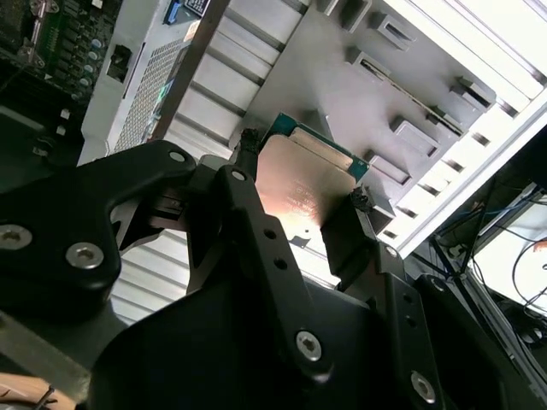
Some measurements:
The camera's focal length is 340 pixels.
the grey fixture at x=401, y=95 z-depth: 14.0 inches
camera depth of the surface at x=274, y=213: 5.9 inches
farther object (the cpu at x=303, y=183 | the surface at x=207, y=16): The surface at x=207, y=16
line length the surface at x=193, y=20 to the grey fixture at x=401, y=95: 8.6 inches
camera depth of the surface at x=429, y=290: 4.2 inches
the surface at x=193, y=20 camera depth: 11.1 inches
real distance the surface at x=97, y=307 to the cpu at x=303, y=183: 3.8 inches
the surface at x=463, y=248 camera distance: 58.6 inches
